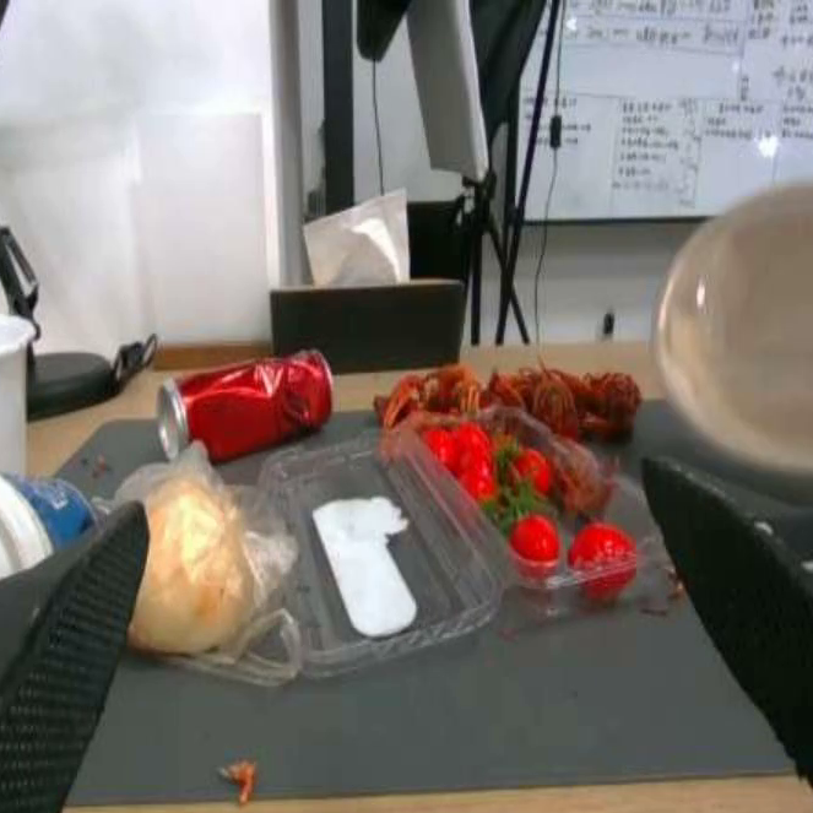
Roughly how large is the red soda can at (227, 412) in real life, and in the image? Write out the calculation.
True size ≈ 14.8 cm
Endpoints: (159, 428), (332, 390)
Size in the image = √((332 − 159)² + (428 − 390)²) = 177 px
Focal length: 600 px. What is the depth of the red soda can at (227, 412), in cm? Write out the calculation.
Depth = focal length × true size ÷ size in the image = 600 × 14.8 ÷ 177 = 50.2 cm
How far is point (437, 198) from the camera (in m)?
2.447
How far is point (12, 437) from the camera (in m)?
0.437
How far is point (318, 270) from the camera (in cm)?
70.9
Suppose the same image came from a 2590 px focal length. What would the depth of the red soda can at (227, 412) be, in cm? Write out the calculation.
Depth = focal length × true size ÷ size in the image = 2590 × 14.8 ÷ 177 = 216.6 cm
